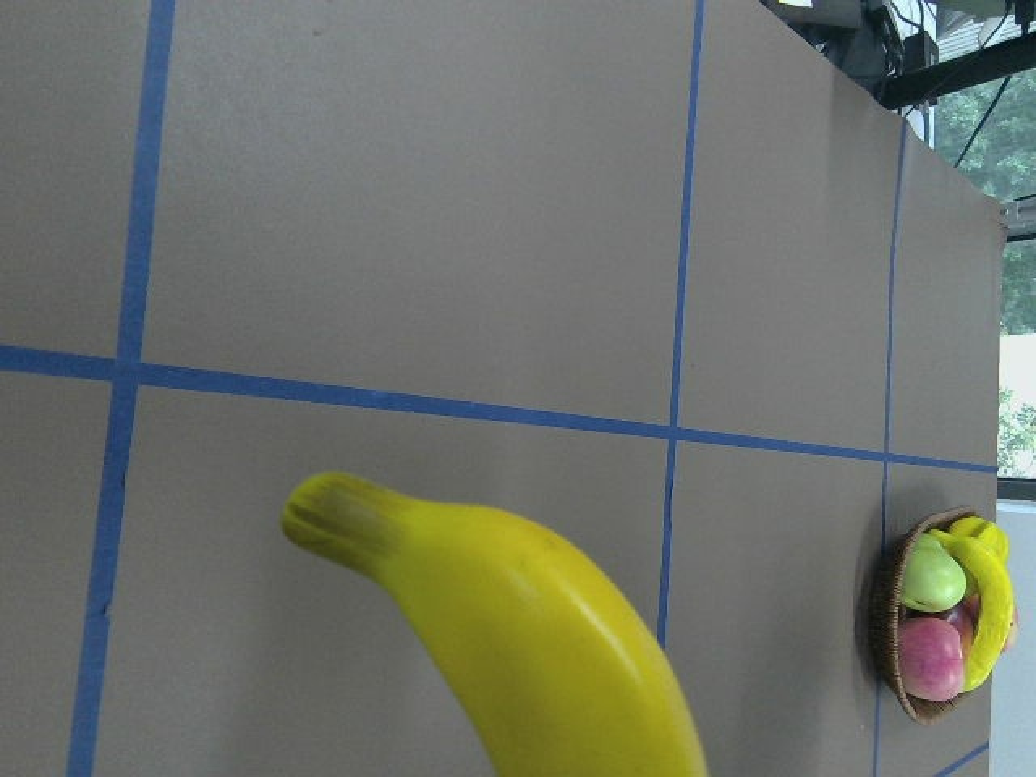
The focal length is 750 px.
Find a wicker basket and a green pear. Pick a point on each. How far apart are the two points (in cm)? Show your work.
Wicker basket: pixel (886, 611), depth ≈ 78.2 cm
Green pear: pixel (933, 578), depth ≈ 78.1 cm
Difference in the image plane ≈ 5.9 cm
Depth difference = 78.2 − 78.1 = 0.1 cm
Distance = √(difference in the image plane² + depth difference²) = √(5.9² + 0.1²) = 5.9 cm
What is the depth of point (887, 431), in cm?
85.4
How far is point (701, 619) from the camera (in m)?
0.610
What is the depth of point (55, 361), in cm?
30.9
